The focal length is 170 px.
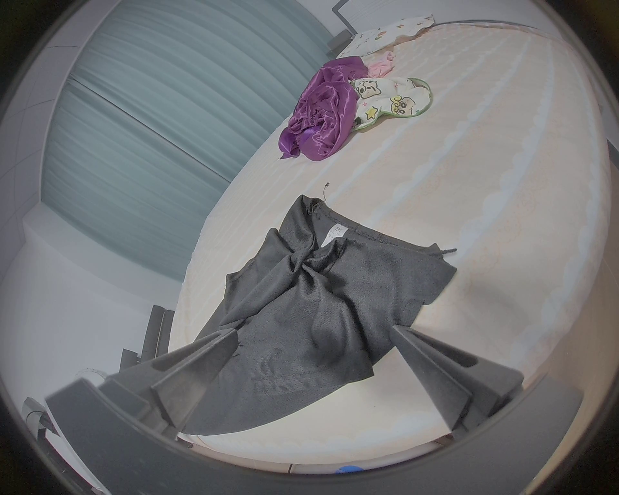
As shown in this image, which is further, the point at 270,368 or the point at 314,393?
the point at 270,368

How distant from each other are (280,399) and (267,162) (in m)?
0.68

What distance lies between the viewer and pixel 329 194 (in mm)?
222

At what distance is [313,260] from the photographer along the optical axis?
155mm

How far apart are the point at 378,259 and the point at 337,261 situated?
41mm

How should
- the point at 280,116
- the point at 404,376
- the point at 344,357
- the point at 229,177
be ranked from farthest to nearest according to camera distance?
1. the point at 229,177
2. the point at 280,116
3. the point at 344,357
4. the point at 404,376

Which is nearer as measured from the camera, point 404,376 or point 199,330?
point 404,376

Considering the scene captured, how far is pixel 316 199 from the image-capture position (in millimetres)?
222

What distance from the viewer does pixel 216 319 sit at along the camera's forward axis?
0.25 meters

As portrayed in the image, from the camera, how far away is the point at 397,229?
0.13m

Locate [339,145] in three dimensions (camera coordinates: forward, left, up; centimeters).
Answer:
(25.5, -5.2, 17.4)

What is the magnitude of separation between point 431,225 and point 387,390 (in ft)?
0.39

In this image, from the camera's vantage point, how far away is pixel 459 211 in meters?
0.10

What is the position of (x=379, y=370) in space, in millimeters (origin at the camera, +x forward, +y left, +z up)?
(88, -45, -78)

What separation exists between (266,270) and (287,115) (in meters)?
1.63

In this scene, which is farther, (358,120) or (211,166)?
(211,166)

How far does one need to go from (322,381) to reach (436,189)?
0.17m

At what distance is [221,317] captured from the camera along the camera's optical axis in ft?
0.81

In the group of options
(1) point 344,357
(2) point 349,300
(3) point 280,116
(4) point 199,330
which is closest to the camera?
(1) point 344,357

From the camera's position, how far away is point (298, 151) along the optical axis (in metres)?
0.38

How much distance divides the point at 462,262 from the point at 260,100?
1.75 metres

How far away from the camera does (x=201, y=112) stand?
1036 millimetres

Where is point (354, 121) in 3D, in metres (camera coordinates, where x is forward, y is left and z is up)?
(0.235, -0.075, 0.211)
